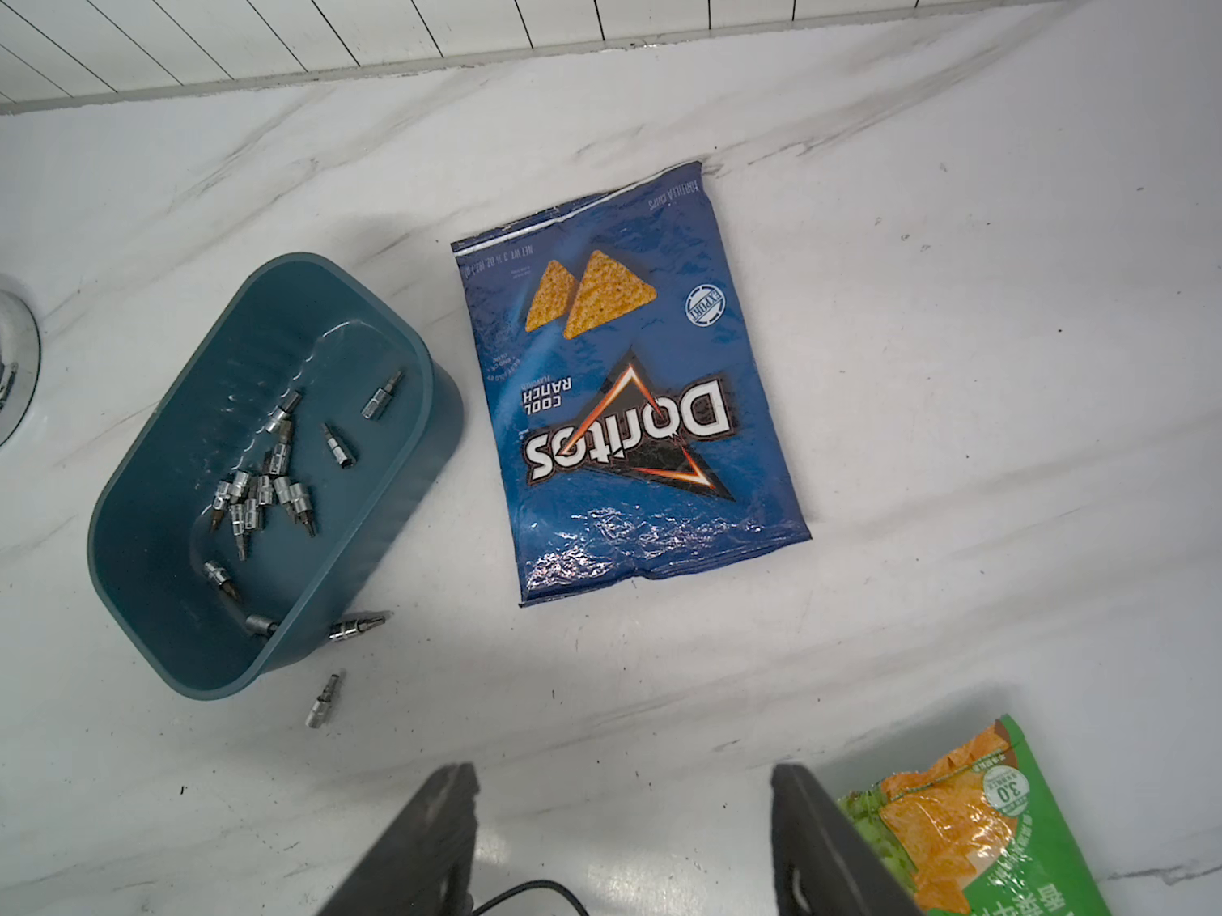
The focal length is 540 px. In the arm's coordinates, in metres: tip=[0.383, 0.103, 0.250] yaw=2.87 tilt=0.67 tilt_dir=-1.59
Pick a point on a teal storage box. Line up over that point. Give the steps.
Teal storage box: at (142, 539)
Spot straight below the gripper: (702, 655)
Offset right in the picture ≈ -0.375 m
Offset up in the picture ≈ 0.063 m
Picture right, in the arm's axes = (cos(yaw), sin(yaw)) = (cos(2.87), sin(2.87)) = (-0.963, 0.268)
Picture up, in the arm's axes = (-sin(yaw), cos(yaw)) = (-0.268, -0.963)
Move = offset right × picture right + offset up × picture up = -0.375 × (-0.963, 0.268) + 0.063 × (-0.268, -0.963) = (0.344, -0.161) m
Goal = tip + move = (0.383, 0.103) + (0.344, -0.161) = (0.727, -0.058) m
Distance to move = √(0.344² + (-0.161)²) = 0.380 m
Lined up to begin with (within 0.02 m)? 0.380 ≥ 0.02, so no
